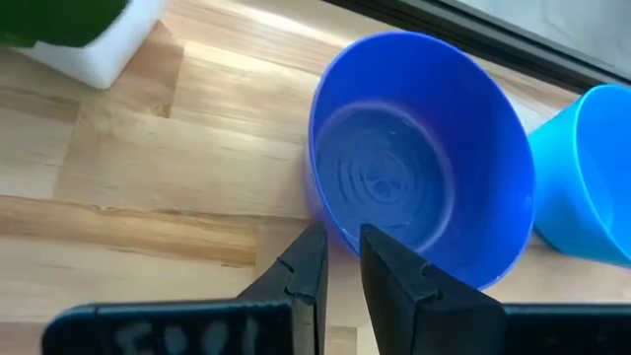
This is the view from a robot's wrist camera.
the blue bowl seen at (588, 151) side relative to gripper (left/right): Right.
tool tip to the blue bowl seen at (588, 151) along axis: 13.2 cm.
